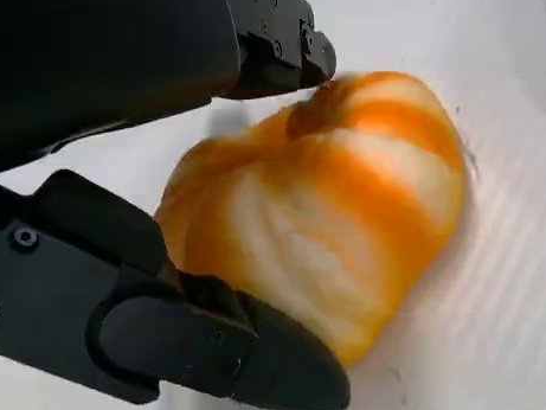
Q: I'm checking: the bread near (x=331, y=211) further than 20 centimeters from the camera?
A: No
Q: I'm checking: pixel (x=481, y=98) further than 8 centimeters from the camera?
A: Yes
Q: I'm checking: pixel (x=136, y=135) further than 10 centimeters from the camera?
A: Yes
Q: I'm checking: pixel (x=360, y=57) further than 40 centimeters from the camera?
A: No
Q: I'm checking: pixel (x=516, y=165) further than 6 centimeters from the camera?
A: Yes
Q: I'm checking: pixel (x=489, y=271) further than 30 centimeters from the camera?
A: No
